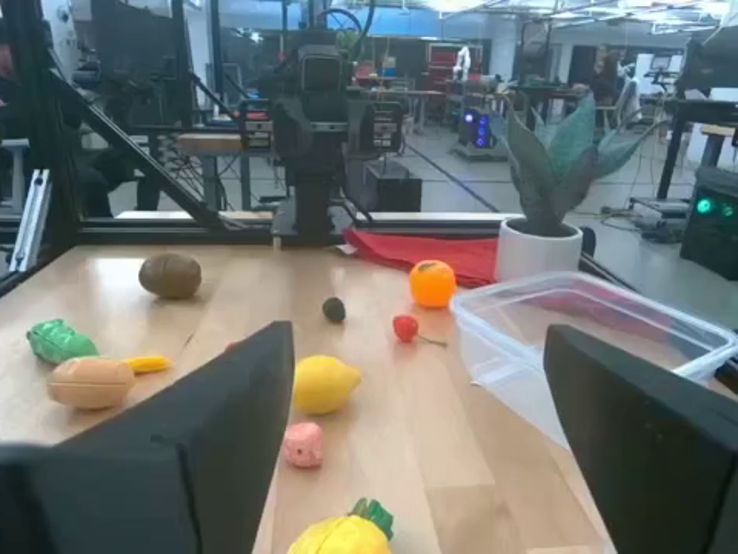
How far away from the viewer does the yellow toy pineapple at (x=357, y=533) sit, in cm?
~23.8 cm
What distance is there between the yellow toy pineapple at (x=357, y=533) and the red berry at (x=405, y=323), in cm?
~26.3 cm
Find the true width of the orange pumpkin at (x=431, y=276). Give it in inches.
~1.9 in
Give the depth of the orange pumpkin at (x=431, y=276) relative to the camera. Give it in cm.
~55.1 cm
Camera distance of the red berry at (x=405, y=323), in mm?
~487 mm
